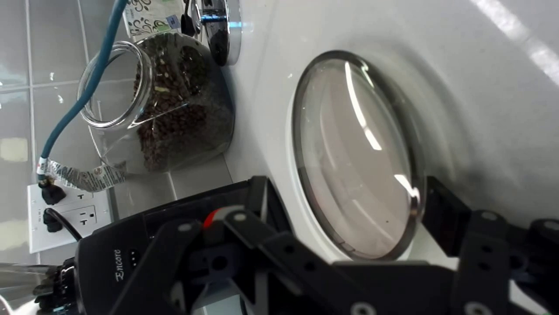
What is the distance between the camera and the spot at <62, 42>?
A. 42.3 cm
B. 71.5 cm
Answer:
B.
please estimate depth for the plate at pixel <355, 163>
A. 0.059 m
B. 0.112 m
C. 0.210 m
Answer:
C.
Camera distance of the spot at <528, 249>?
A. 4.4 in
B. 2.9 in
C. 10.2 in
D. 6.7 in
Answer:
A.
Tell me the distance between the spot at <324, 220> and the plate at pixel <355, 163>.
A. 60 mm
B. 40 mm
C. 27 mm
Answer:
A.
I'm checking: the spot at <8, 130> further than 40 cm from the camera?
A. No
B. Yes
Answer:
B.
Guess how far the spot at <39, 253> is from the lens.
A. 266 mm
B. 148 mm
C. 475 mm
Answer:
C.
